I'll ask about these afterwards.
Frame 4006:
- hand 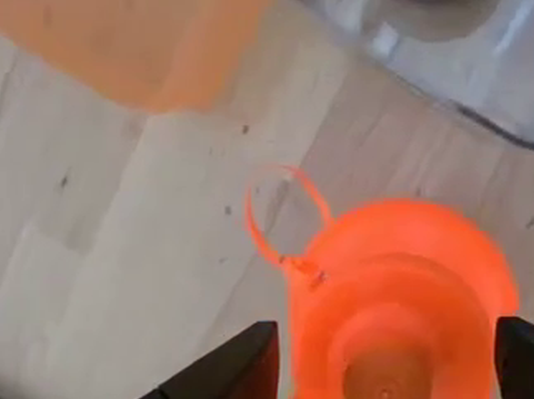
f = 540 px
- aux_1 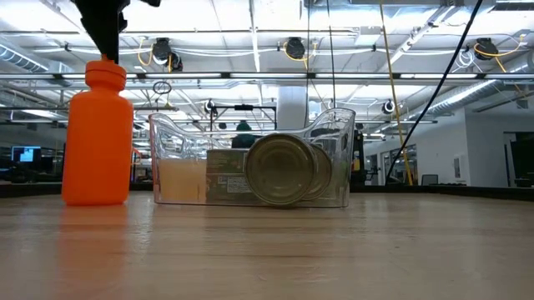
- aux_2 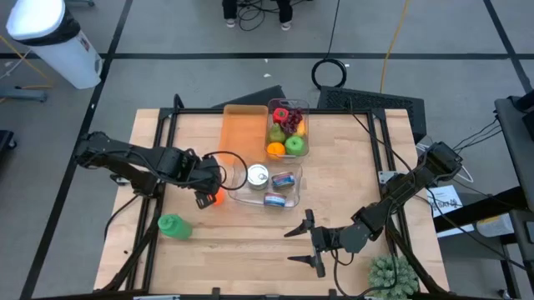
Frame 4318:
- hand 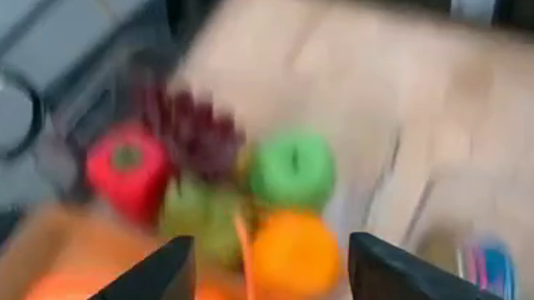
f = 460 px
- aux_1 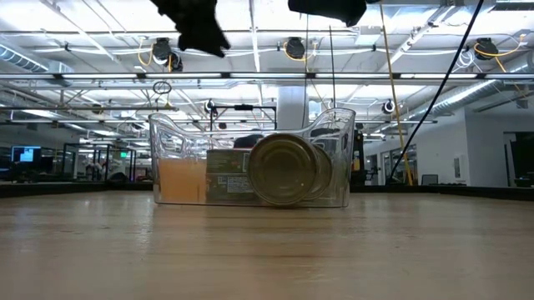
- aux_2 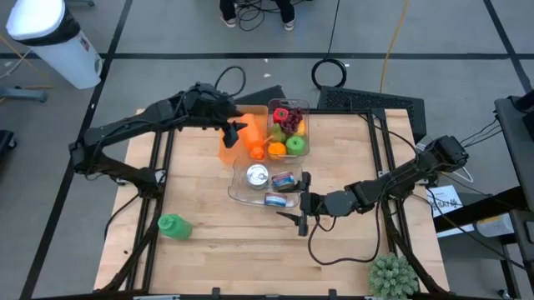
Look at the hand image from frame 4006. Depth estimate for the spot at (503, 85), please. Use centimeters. 26.6 cm
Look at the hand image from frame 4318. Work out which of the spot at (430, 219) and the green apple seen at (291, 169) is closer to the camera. The green apple seen at (291, 169)
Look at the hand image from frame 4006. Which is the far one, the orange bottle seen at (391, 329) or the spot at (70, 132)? The spot at (70, 132)
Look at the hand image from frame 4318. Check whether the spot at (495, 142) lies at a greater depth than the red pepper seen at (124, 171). Yes
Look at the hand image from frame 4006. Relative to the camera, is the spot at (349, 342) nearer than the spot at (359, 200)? Yes
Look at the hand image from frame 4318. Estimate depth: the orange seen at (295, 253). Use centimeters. 33.0 cm
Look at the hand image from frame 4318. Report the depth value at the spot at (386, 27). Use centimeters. 58.3 cm
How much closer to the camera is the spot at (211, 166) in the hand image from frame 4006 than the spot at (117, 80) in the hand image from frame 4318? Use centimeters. 10.2 cm
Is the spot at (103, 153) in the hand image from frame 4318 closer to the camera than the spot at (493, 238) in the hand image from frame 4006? No
